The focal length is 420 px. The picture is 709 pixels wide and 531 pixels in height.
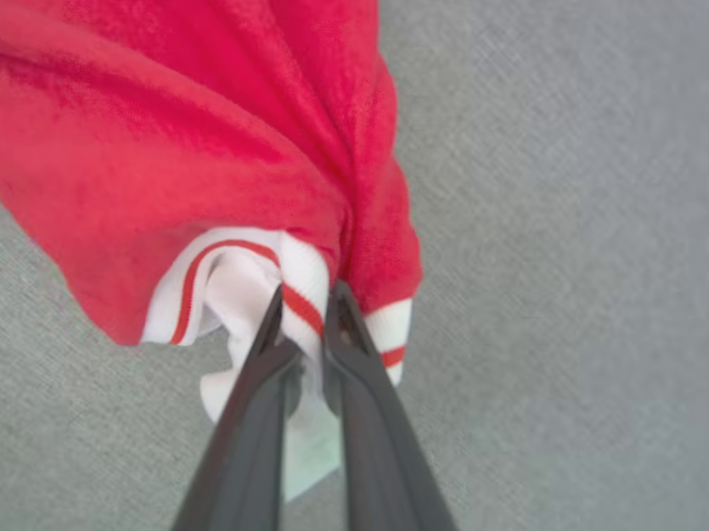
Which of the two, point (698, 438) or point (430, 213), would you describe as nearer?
point (430, 213)

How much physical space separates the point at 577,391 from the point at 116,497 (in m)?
0.228

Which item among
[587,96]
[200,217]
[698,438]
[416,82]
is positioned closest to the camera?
[200,217]

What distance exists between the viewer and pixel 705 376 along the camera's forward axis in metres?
0.253

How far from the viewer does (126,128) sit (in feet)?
0.470

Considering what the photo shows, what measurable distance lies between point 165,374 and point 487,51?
8.15 inches

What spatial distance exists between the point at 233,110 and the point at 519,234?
143 millimetres

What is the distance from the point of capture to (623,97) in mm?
228

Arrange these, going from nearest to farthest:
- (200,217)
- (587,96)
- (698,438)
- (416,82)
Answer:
1. (200,217)
2. (416,82)
3. (587,96)
4. (698,438)

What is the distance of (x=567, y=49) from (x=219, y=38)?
0.171 m

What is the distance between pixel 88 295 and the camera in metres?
0.150

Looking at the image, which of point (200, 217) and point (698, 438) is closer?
point (200, 217)

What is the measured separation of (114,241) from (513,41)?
20.1 cm

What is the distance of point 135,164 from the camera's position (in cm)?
14.3

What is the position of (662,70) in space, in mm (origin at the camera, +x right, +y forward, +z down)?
(168, 239, -107)

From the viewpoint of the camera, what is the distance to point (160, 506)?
0.564 feet

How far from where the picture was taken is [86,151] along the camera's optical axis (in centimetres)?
14.2

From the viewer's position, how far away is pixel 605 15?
22.6 centimetres

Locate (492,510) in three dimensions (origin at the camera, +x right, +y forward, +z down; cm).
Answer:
(6.9, 21.4, 12.4)

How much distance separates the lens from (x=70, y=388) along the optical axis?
0.518 feet

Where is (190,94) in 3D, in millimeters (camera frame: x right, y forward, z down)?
(-57, 139, -60)

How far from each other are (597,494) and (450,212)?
177mm

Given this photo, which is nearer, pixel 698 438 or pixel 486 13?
pixel 486 13
